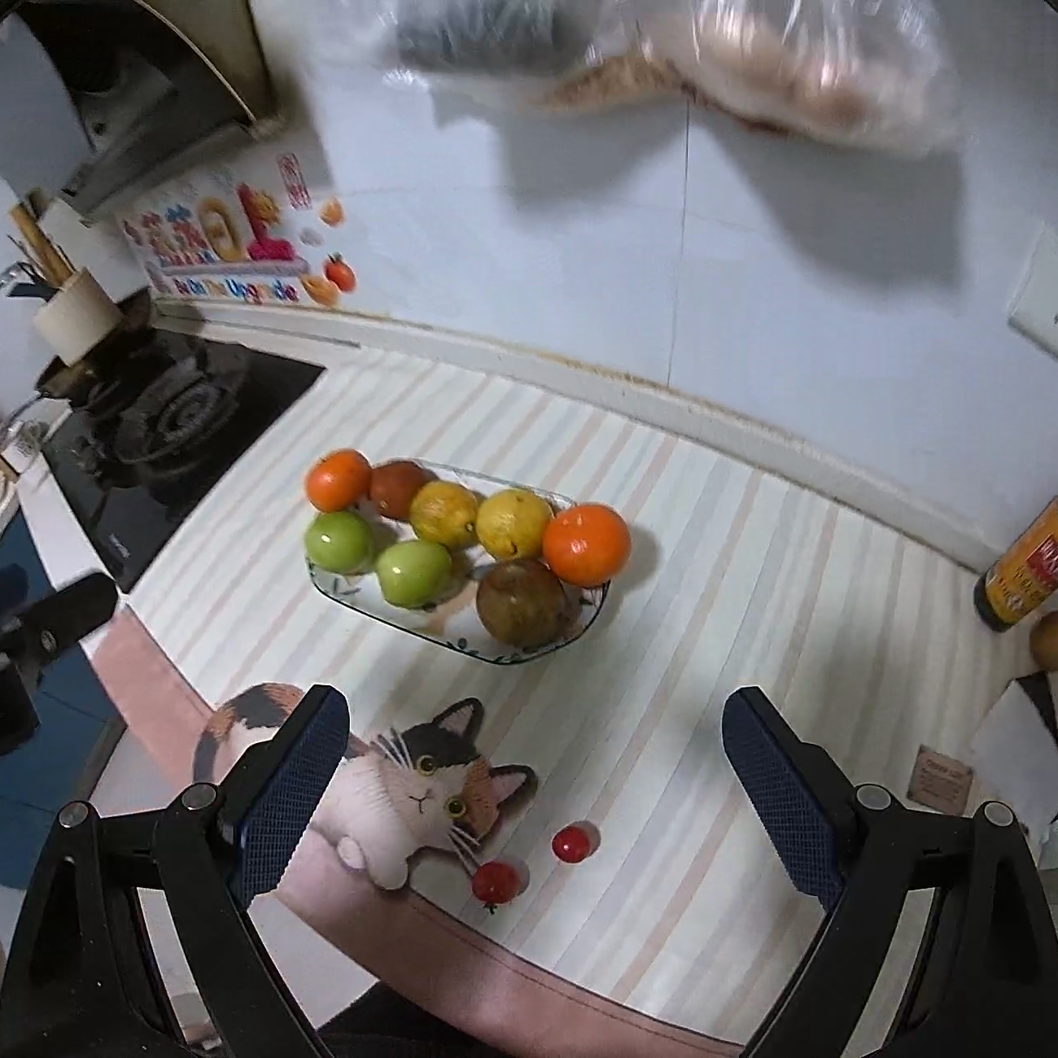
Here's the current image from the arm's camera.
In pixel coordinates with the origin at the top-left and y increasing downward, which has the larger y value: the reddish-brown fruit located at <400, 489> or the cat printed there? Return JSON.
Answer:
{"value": "the cat printed there"}
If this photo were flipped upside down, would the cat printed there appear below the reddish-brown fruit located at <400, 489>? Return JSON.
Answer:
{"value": "no"}
